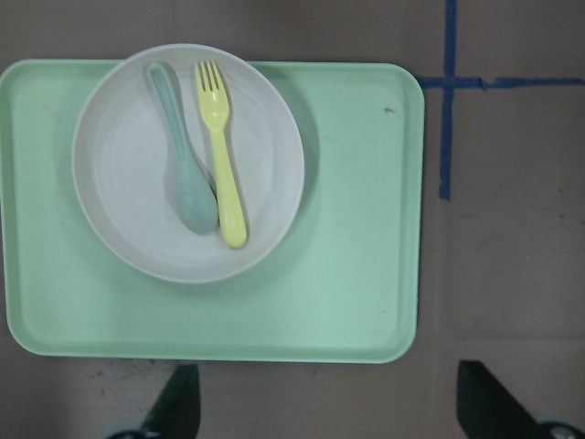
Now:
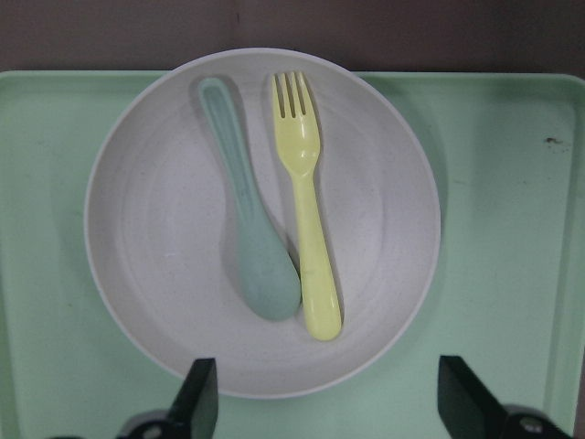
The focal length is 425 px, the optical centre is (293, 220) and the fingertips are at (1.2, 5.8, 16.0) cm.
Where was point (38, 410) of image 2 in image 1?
[36, 298]
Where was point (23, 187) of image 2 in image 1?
[33, 139]
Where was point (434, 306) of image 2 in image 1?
[313, 226]
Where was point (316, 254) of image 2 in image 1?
[227, 184]
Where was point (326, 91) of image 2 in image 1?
[232, 74]
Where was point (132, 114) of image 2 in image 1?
[104, 87]
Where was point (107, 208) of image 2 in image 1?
[87, 151]
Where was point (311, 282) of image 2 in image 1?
[224, 203]
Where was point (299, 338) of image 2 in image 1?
[218, 247]
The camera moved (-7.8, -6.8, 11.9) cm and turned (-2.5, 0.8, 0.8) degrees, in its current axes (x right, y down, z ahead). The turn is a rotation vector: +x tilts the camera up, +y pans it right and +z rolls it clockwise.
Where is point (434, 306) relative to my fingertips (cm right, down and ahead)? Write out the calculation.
Match in image 1: (313, 226)
Lens distortion: small
With the camera's turn undone = (313, 226) rotated by (2.5, -0.8, -0.8) degrees = (307, 207)
Parallax in x = 307 - 434 = -127 px
Pixels from centre = 307 - 293 = 14 px
Depth = (focal length * move right - pixels from centre * move ahead) / parallax = (425 * (-7.8) - 14 * 11.9) / (-127) = (-3315 - 166.6) / (-127) = -3481.6 / (-127) = 27.4 cm
Right of the camera = (x - centre x) * depth / focal length = (434 - 293) * 27.4 / 425 = 9.1 cm
Down from the camera = (y - centre y) * depth / focal length = (306 - 220) * 27.4 / 425 = 5.5 cm
Offset = (right, down, depth) - fingertips = (9.1, 5.5, 27.4) - (1.2, 5.8, 16.0) = (7.9, -0.3, 11.4) cm
Between the fingers? no
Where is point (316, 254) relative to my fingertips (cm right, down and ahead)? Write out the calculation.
Match in image 1: (227, 184)
Lens distortion: small
With the camera's turn undone = (227, 184) rotated by (2.5, -0.8, -0.8) degrees = (220, 166)
Parallax in x = 220 - 316 = -96 px
Pixels from centre = 220 - 293 = -73 px
Depth = (focal length * move right - pixels from centre * move ahead) / parallax = (425 * (-7.8) - (-73) * 11.9) / (-96) = (-3315 - (-868.7)) / (-96) = -2446.3 / (-96) = 25.5 cm
Right of the camera = (x - centre x) * depth / focal length = (316 - 293) * 25.5 / 425 = 1.4 cm
Down from the camera = (y - centre y) * depth / focal length = (254 - 220) * 25.5 / 425 = 2.0 cm
Offset = (right, down, depth) - fingertips = (1.4, 2.0, 25.5) - (1.2, 5.8, 16.0) = (0.2, -3.8, 9.5) cm
Between the fingers? no
